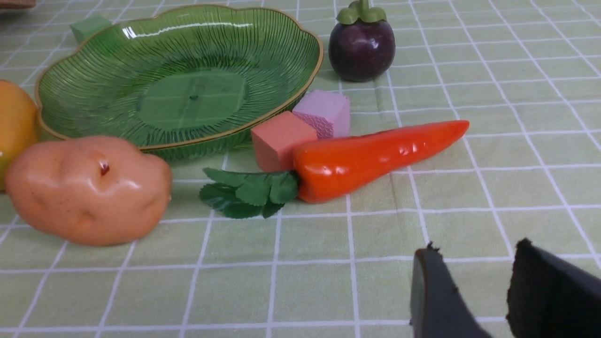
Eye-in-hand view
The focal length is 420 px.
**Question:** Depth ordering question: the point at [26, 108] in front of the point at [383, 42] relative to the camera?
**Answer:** Yes

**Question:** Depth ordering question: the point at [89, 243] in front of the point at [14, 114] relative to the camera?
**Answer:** Yes

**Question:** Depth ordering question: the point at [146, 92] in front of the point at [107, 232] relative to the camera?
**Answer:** No

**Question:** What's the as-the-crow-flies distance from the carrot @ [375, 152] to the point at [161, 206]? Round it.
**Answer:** 6 in

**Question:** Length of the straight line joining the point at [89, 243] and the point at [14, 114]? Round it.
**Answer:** 5 in

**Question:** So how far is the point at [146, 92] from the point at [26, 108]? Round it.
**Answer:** 4 in

